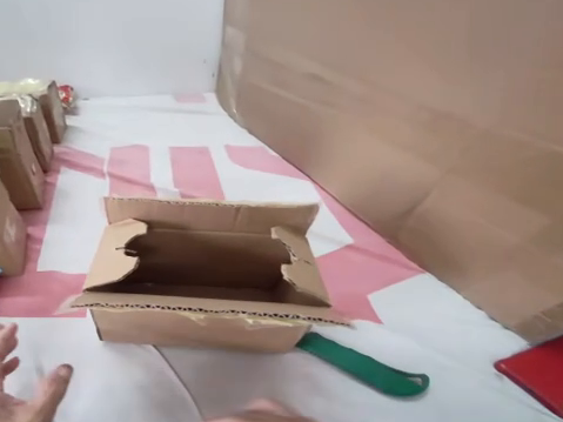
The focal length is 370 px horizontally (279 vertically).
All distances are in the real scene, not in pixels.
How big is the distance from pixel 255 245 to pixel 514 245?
0.279m

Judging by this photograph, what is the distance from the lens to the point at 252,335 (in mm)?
385

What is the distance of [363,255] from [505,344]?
194 millimetres

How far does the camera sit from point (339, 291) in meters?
0.528

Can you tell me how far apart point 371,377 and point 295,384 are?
0.079 meters

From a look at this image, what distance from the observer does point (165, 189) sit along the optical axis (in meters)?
0.638

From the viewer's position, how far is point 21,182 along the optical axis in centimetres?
48.0

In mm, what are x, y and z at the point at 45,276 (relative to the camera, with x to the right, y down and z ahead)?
(-313, 115, 431)

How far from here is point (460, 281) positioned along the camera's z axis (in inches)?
22.32

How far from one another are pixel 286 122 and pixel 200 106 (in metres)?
0.405

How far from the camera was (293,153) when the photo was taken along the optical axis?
30.08 inches

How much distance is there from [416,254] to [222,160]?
1.356ft

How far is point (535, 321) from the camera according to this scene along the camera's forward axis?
0.519 m

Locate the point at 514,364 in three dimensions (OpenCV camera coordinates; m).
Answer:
(0.241, 0.226, 0.495)

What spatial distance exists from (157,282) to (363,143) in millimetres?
393

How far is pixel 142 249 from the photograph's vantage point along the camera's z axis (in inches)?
16.12

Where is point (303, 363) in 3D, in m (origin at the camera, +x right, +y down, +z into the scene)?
(0.024, 0.221, 0.419)

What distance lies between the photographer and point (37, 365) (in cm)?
33.3
